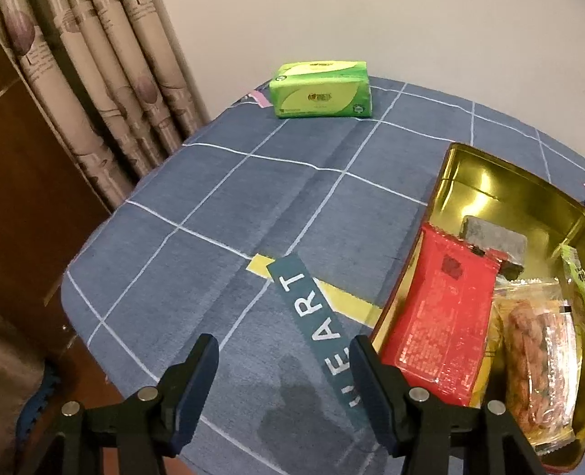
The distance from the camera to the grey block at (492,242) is 174 millimeters.
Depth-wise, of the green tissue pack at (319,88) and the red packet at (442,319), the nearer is the red packet.
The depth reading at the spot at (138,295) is 225 millimeters.
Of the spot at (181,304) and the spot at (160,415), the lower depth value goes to the spot at (160,415).
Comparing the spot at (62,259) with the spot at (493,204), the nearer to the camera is the spot at (493,204).
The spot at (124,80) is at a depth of 552 millimeters.
